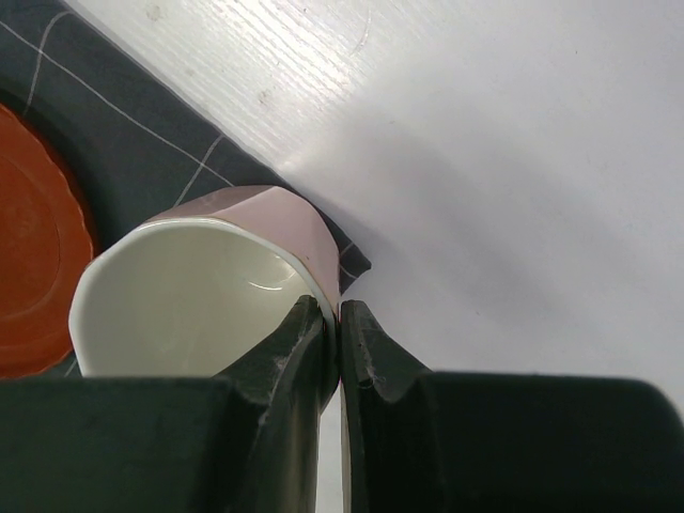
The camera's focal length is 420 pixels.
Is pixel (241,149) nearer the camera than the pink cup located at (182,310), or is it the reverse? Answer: The pink cup located at (182,310)
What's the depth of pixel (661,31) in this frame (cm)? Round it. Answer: Approximately 19 cm
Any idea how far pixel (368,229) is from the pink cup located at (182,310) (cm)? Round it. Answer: Approximately 10 cm
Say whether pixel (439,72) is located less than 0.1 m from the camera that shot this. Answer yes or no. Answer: No
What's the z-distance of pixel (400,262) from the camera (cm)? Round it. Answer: Approximately 23 cm
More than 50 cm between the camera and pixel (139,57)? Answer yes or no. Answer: No
